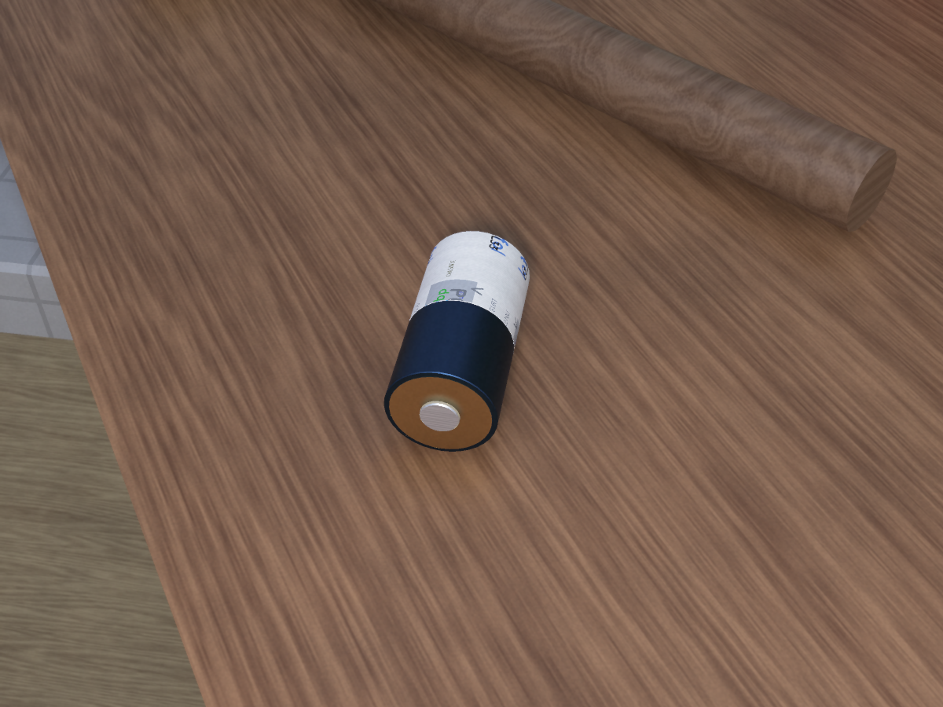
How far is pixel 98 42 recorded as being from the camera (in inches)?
15.36

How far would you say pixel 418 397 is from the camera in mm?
246

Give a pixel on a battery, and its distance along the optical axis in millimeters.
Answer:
(459, 343), 246 millimeters

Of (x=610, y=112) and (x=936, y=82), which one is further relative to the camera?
(x=936, y=82)

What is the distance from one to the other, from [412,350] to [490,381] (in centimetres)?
1.9

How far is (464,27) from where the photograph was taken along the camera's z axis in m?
0.371

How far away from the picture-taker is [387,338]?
284mm

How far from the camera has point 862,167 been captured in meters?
0.298

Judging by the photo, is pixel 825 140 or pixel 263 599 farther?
pixel 825 140

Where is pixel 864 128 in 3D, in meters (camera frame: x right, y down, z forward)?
(0.125, -0.071, 0.354)

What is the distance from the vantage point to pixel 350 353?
281mm

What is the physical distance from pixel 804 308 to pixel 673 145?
7.3cm

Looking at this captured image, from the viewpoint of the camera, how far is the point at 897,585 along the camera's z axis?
232mm

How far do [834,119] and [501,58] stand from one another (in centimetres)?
10.9

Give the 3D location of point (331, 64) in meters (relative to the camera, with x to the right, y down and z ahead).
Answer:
(-0.048, -0.099, 0.381)

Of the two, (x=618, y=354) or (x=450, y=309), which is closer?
(x=450, y=309)

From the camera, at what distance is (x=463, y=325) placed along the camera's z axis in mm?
250

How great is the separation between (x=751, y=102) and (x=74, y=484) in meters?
1.019
